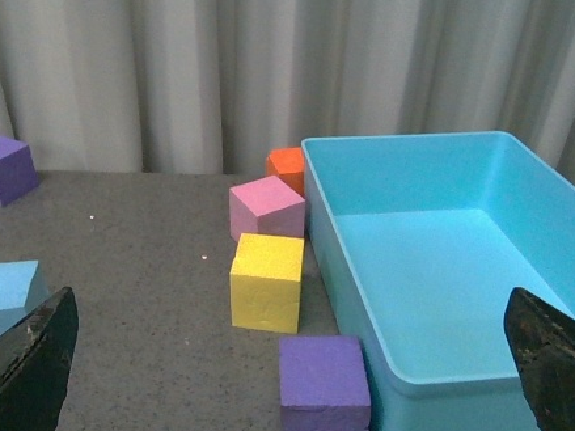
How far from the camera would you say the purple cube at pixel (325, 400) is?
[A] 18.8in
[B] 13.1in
[B]

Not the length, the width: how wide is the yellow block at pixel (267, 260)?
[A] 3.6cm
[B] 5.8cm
[B]

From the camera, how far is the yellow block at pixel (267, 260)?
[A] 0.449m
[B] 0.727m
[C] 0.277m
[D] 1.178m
[A]

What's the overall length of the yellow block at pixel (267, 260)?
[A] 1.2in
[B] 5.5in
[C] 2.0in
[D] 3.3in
[D]

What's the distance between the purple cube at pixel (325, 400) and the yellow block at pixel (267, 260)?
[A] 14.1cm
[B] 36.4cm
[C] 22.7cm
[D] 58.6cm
[A]

